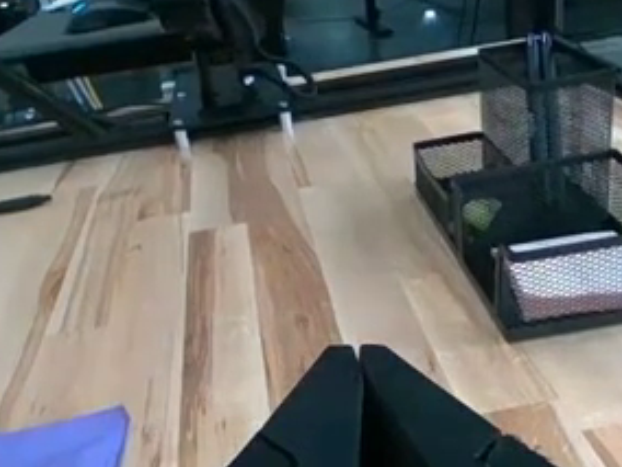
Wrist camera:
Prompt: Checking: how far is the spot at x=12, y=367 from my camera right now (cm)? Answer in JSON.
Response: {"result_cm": 39.4}

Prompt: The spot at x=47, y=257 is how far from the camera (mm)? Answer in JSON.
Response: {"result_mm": 512}

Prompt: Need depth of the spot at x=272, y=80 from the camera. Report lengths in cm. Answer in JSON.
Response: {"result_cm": 72.2}

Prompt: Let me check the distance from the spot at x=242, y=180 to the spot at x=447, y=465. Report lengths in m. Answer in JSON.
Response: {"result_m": 0.538}

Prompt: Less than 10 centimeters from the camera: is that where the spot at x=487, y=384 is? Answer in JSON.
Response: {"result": false}

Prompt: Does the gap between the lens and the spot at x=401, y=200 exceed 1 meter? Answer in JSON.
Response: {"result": false}

